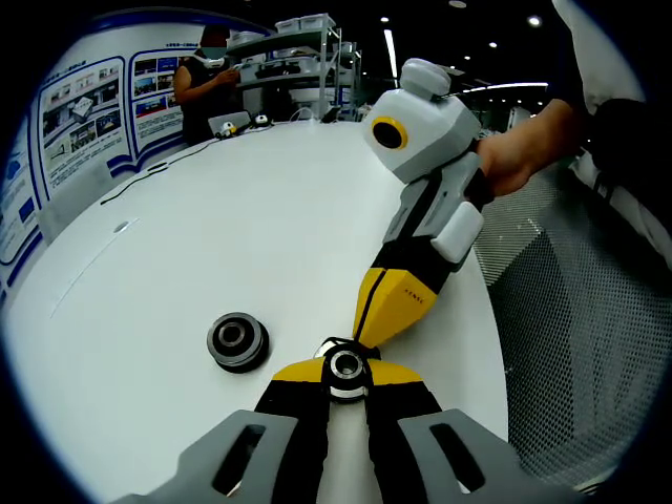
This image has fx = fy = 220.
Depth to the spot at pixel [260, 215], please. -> 28.5 cm.
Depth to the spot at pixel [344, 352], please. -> 12.1 cm.
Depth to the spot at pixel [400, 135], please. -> 12.7 cm.
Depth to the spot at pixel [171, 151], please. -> 160.0 cm.
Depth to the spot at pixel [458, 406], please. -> 11.0 cm.
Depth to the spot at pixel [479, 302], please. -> 18.1 cm.
